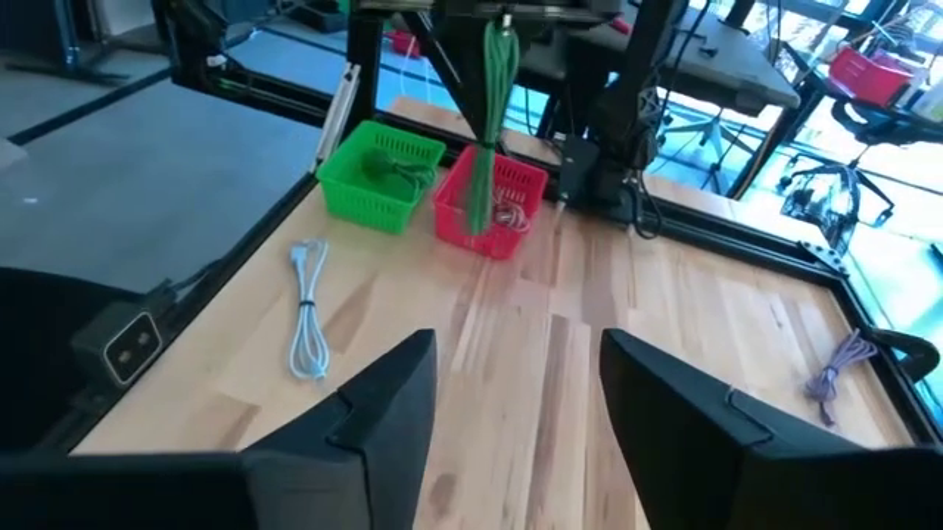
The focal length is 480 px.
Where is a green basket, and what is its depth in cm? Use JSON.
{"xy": [369, 203], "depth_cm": 53.2}
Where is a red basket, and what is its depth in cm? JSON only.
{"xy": [873, 81], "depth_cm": 188.4}
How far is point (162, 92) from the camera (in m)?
2.189
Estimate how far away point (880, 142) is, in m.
2.689
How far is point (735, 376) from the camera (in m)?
0.520
